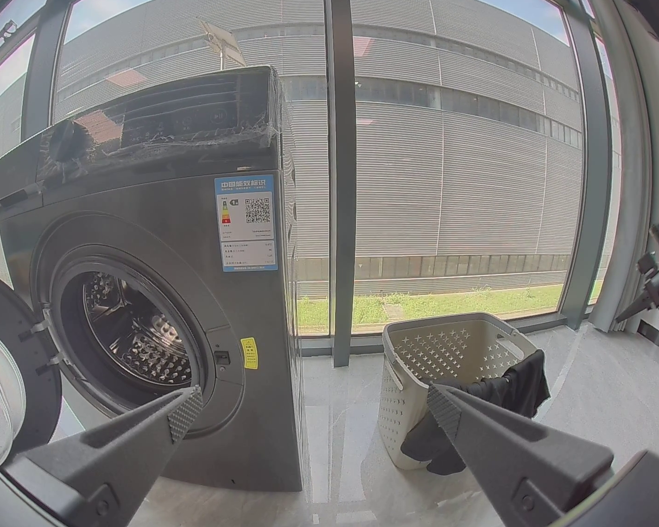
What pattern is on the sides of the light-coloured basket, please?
Rows of small holes.
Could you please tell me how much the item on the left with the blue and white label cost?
Sorry, I can't tell its price from the photo.
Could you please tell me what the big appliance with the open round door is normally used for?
Washing clothes.
Who's closer to the camera, pixel column 230, row 156 or pixel column 307, row 84?
Pixel column 230, row 156.
